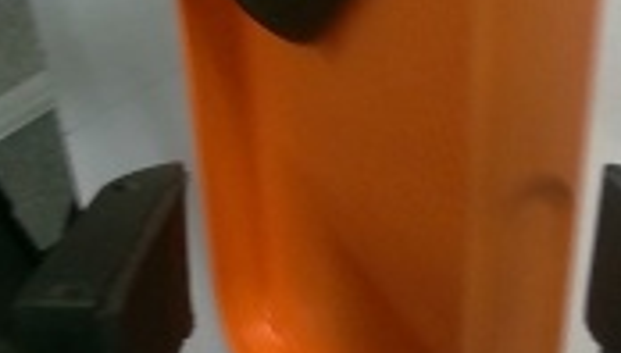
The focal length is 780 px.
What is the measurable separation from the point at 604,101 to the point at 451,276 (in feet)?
0.58

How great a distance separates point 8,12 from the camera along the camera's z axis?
144.8 centimetres

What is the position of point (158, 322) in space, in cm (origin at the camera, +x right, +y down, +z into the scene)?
(-1.9, 1.9, 9.9)

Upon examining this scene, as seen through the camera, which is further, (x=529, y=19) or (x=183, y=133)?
(x=183, y=133)

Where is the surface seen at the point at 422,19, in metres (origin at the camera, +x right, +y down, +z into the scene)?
(0.010, -0.014, 0.067)

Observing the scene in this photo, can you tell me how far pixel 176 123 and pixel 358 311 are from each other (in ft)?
0.66

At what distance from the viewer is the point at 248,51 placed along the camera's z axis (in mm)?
110

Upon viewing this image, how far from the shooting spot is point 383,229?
8.5 cm

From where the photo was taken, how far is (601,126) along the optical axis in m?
0.23

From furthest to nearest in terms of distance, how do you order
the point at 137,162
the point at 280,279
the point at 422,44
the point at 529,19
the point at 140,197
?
the point at 137,162
the point at 280,279
the point at 140,197
the point at 422,44
the point at 529,19

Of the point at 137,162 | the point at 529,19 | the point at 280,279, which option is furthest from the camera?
the point at 137,162

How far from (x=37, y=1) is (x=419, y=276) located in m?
0.32

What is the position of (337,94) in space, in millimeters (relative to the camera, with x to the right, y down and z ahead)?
(3, -9, 84)

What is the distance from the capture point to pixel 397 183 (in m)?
0.08

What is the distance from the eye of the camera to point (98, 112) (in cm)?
30.3

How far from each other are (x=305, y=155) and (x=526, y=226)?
0.05m

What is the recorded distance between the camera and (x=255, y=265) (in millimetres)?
139

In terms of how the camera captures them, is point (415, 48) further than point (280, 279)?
No

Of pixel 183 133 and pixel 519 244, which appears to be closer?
pixel 519 244

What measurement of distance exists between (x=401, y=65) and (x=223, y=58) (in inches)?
2.01

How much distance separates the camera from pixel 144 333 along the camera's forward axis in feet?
0.30

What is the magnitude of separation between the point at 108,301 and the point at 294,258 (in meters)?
0.04

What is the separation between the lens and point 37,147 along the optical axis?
1.24 metres
